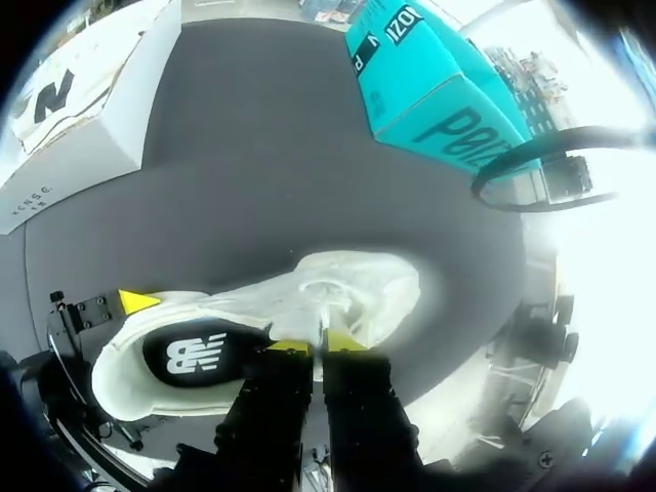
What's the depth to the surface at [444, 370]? 29.6 centimetres or so.
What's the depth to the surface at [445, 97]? 15.8 centimetres or so.
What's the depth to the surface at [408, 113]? 19.7 centimetres or so.
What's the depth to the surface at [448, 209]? 31.3 centimetres or so.
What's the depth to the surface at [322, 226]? 22.8 centimetres or so.
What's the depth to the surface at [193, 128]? 18.0 centimetres or so.
